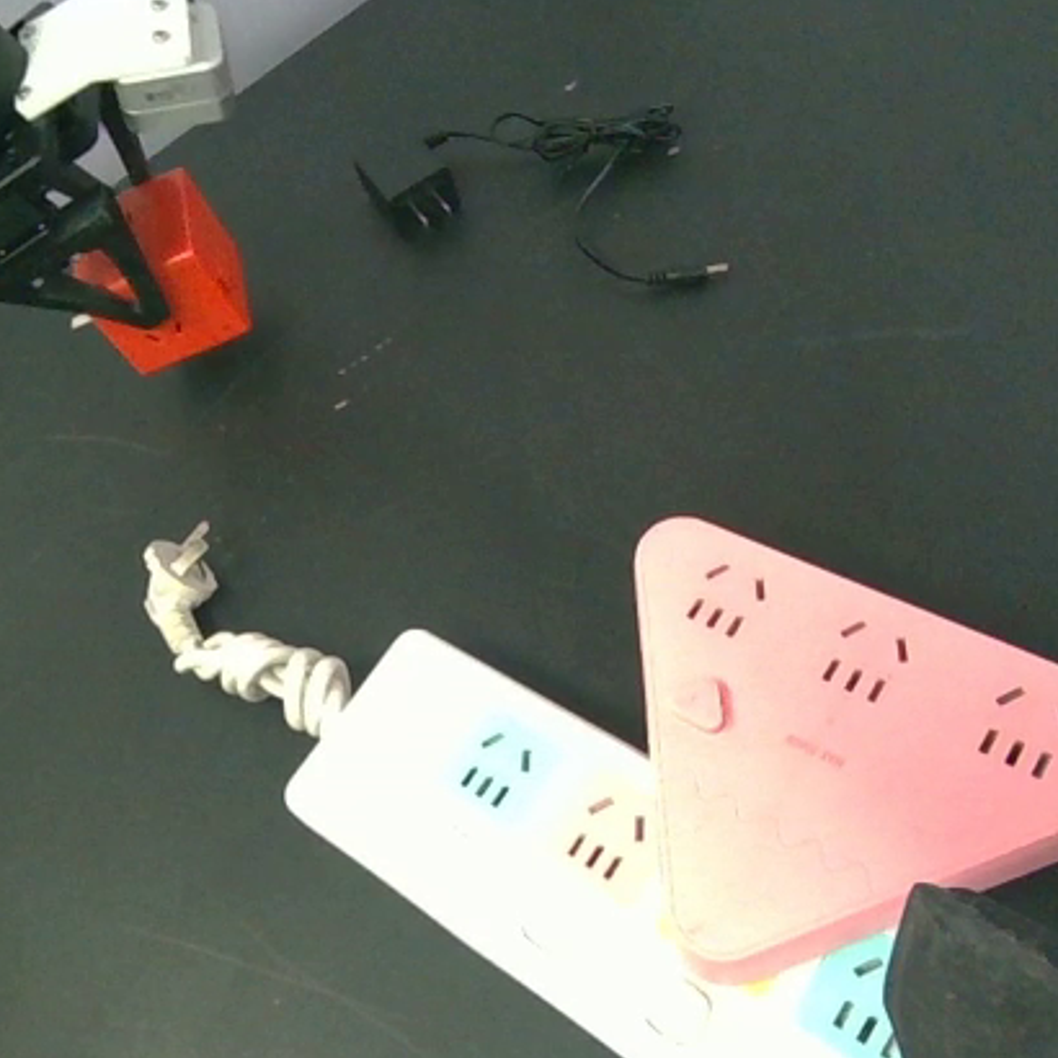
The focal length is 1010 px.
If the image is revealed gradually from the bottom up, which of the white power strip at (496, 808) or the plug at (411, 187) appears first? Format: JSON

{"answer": "the white power strip"}

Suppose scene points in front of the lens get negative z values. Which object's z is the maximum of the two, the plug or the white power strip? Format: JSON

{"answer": "the white power strip"}

